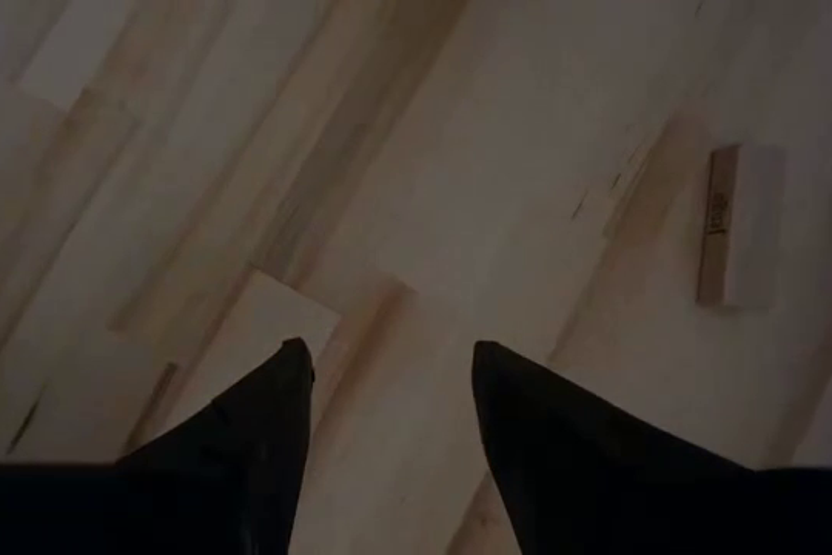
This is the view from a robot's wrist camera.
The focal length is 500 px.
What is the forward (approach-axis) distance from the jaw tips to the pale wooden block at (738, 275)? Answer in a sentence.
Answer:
The gripper's remaining advance to be level with the pale wooden block at (738, 275) is 11.8 cm.
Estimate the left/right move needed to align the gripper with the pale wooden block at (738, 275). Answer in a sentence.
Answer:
The lateral offset of the pale wooden block at (738, 275) from the gripper fingertips is 16.6 cm to the right.
